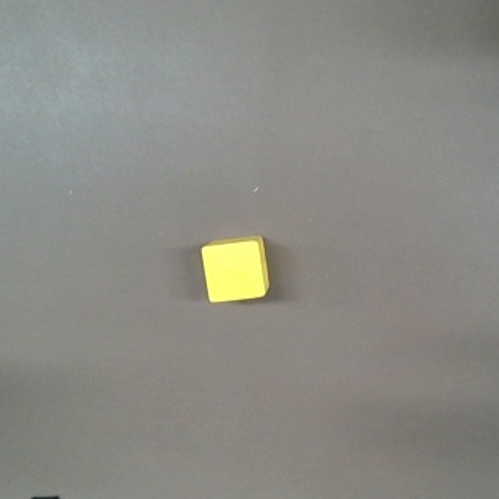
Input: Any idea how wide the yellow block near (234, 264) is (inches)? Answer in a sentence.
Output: Edge to edge, the yellow block near (234, 264) spans 2.1 inches.
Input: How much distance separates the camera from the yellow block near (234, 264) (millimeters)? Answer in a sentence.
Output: Looking through the camera, the yellow block near (234, 264) is about 505 millimeters away.
